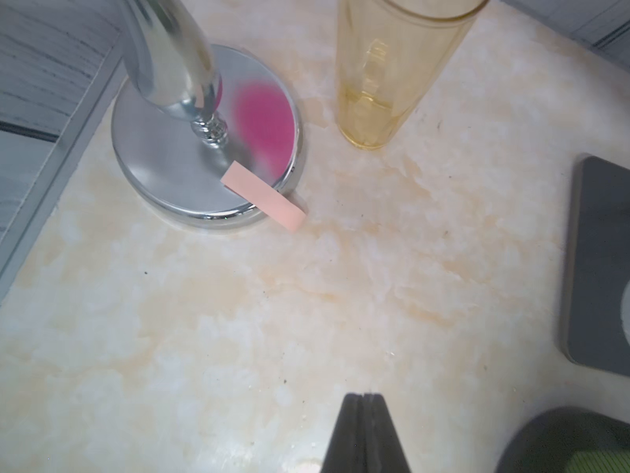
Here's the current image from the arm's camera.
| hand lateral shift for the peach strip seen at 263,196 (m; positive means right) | -0.072 |
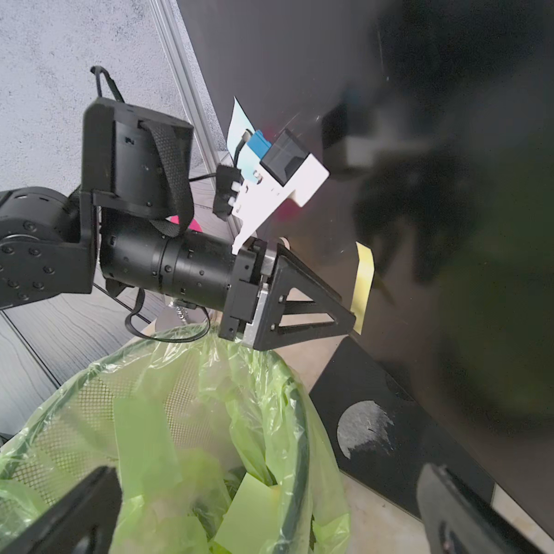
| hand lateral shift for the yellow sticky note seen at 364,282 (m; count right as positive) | 0.075 |
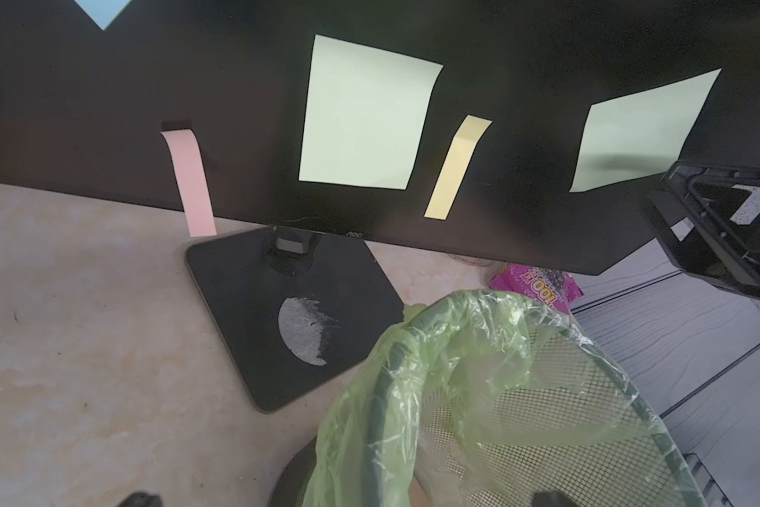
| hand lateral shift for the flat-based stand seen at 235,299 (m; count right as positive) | -0.108 |
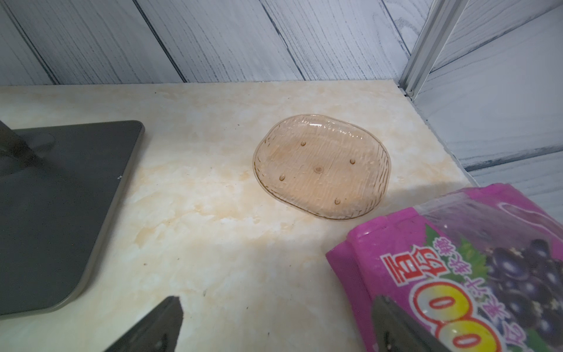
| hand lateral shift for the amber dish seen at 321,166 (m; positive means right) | 0.049 |
